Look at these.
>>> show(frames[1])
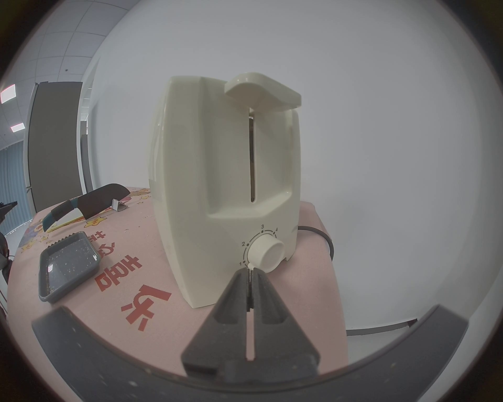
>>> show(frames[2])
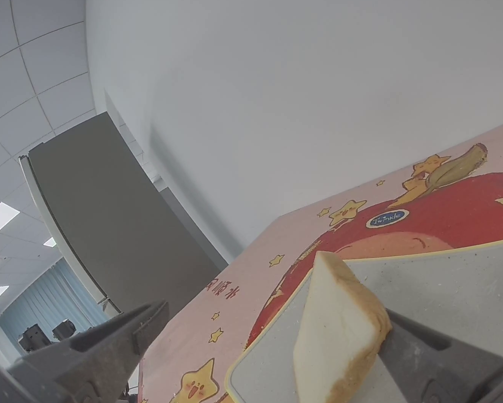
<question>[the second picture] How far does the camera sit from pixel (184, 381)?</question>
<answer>7.8in.</answer>
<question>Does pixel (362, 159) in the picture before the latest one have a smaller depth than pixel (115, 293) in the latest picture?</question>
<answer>Yes.</answer>
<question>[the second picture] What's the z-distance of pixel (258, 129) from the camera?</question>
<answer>21.2in.</answer>
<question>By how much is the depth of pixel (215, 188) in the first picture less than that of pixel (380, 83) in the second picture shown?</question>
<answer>8.0in.</answer>
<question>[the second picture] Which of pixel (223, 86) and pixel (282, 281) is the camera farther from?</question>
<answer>Pixel (223, 86).</answer>
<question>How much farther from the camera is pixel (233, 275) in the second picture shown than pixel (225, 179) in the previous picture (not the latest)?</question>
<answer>15.2in.</answer>
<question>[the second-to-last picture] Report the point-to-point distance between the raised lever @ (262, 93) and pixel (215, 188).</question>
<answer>2.3in.</answer>
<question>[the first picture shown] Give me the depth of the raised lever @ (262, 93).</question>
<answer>2.4in.</answer>
